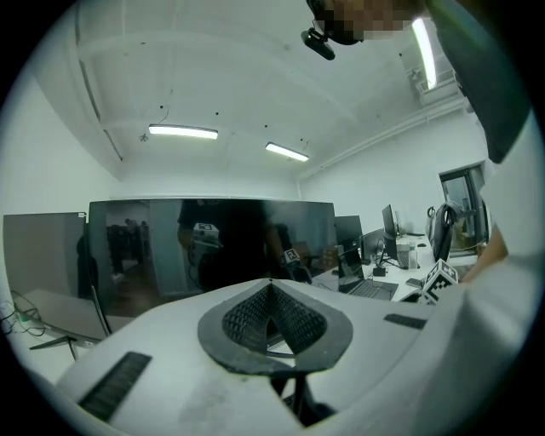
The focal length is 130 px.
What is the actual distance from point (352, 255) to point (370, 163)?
130.52 inches

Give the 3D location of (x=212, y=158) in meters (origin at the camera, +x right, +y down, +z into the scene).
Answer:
(-1.669, -1.645, 3.267)

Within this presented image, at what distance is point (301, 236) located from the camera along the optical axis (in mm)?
342

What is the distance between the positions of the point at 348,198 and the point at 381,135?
1.86 meters

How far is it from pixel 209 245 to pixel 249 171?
391.6cm

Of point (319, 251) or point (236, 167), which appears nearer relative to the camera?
point (319, 251)

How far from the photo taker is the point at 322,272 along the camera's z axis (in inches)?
14.43

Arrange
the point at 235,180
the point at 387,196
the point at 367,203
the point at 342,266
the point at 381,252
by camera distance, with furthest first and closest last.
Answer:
the point at 235,180 → the point at 367,203 → the point at 387,196 → the point at 381,252 → the point at 342,266

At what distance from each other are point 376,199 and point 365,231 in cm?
85.9

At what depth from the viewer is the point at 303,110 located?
226.0 centimetres

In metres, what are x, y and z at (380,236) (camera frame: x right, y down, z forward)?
(1.312, 0.237, 1.269)

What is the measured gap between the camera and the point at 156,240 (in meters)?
0.19

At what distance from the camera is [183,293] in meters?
0.20

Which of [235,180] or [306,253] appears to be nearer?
[306,253]

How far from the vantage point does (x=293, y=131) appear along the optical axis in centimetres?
288.6

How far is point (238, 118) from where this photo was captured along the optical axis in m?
2.31

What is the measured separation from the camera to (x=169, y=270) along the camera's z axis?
193 millimetres

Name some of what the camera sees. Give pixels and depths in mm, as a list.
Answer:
- dark monitor (213,242): 239 mm
